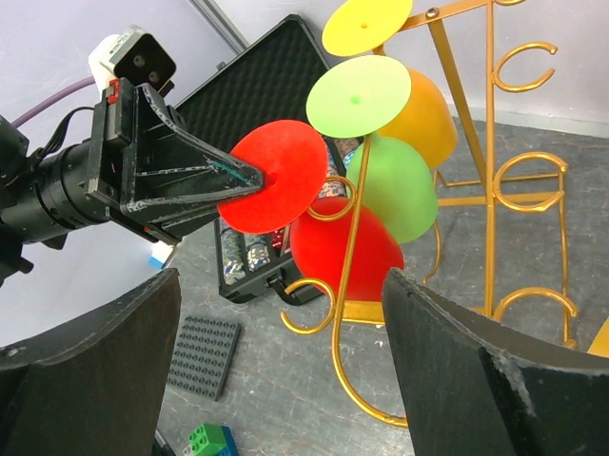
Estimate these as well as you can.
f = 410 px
Test item: indicate whether the rack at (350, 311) is located left or right of the gripper.
1) left
2) right

2

Estimate how far from the lens the rack is.
1) 578 mm
2) 365 mm
3) 917 mm
4) 230 mm

4

